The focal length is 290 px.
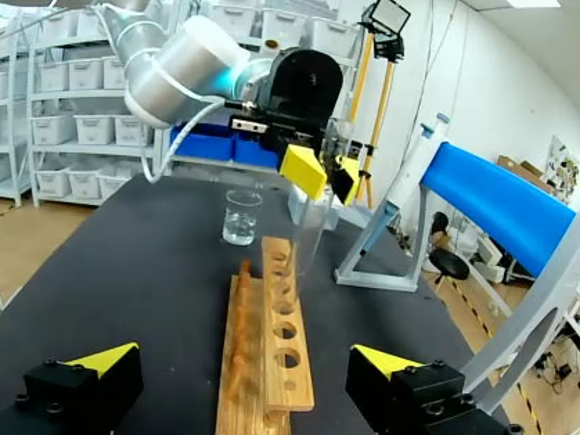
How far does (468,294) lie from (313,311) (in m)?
2.357

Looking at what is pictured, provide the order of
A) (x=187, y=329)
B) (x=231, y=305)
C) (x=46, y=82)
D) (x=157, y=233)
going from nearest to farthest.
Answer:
(x=187, y=329)
(x=231, y=305)
(x=157, y=233)
(x=46, y=82)

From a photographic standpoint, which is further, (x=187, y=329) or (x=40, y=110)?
(x=40, y=110)

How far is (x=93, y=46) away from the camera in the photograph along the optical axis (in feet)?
5.751

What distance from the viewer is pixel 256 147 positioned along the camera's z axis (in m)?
1.837

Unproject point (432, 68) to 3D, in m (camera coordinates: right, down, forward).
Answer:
(1.367, -1.398, 2.241)

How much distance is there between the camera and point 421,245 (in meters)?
0.467

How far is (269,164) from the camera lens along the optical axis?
6.222 feet

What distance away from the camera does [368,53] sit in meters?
1.638

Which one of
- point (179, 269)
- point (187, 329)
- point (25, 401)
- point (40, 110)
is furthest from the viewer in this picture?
point (40, 110)

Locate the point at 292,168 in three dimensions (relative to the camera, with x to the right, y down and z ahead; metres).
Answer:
(0.002, -0.035, 0.209)

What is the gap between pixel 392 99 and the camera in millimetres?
2328

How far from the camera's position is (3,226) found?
1.409m

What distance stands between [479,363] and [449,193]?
7.73 inches

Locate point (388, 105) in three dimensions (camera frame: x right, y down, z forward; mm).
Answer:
(884, -984, 2350)

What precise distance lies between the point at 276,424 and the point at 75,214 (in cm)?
229.3

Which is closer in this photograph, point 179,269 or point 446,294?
point 179,269

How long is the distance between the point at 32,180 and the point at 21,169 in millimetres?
255

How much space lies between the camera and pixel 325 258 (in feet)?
1.781

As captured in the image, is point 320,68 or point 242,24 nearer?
point 320,68

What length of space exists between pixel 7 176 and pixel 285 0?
3.009 metres

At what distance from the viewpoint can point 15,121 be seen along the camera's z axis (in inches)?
61.28

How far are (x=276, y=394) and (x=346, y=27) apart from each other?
201.7 cm
